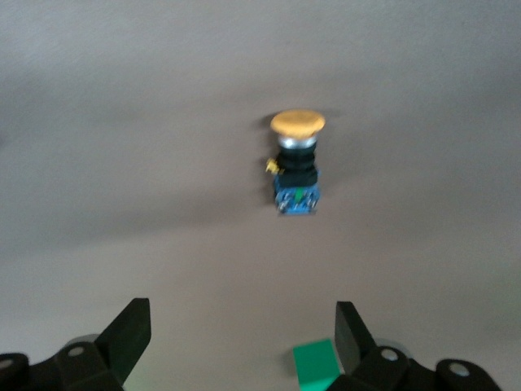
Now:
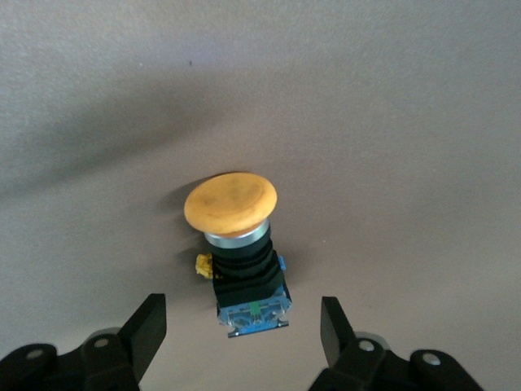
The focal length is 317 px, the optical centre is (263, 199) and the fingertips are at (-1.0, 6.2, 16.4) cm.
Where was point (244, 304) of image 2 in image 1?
[293, 188]
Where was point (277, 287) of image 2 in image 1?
[313, 183]
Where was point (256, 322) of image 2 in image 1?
[297, 206]
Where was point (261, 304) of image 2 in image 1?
[303, 191]
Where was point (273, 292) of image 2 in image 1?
[311, 185]
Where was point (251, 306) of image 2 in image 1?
[297, 192]
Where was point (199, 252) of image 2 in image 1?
[269, 157]
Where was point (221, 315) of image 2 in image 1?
[277, 196]
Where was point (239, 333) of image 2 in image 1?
[286, 213]
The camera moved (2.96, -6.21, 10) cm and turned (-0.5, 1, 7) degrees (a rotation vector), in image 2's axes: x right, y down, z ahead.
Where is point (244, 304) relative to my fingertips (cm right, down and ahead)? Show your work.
In image 1: (293, 188)
Lens distortion: small
Corrected for the turn = (293, 188) rotated by (0.5, -1, -7) degrees = (286, 182)
Parallax in y = 182 - 304 = -122 px
Pixels from centre = 182 - 199 = -17 px
Depth = (focal length * move down - pixels from centre * move ahead) / parallax = (317 * (-6.21) - (-17) * 10) / (-122) = (-1968.57 - (-170)) / (-122) = -1798.57 / (-122) = 14.7 cm
Right of the camera = (x - centre x) * depth / focal length = (244 - 263) * 14.7 / 317 = -0.9 cm
Down from the camera = (y - centre y) * depth / focal length = (304 - 199) * 14.7 / 317 = 4.9 cm
Offset = (right, down, depth) - fingertips = (-0.9, 4.9, 14.7) - (-1.0, 6.2, 16.4) = (0.1, -1.3, -1.7) cm
Between the fingers? maybe
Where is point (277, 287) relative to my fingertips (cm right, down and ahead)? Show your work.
In image 1: (313, 183)
Lens distortion: small
Corrected for the turn = (313, 183) rotated by (0.5, -1, -7) degrees = (305, 175)
Parallax in y = 175 - 287 = -112 px
Pixels from centre = 175 - 199 = -24 px
Depth = (focal length * move down - pixels from centre * move ahead) / parallax = (317 * (-6.21) - (-24) * 10) / (-112) = (-1968.57 - (-240)) / (-112) = -1728.57 / (-112) = 15.4 cm
Right of the camera = (x - centre x) * depth / focal length = (277 - 263) * 15.4 / 317 = 0.7 cm
Down from the camera = (y - centre y) * depth / focal length = (287 - 199) * 15.4 / 317 = 4.3 cm
Offset = (right, down, depth) - fingertips = (0.7, 4.3, 15.4) - (-1.0, 6.2, 16.4) = (1.7, -1.9, -1.0) cm
Between the fingers? no
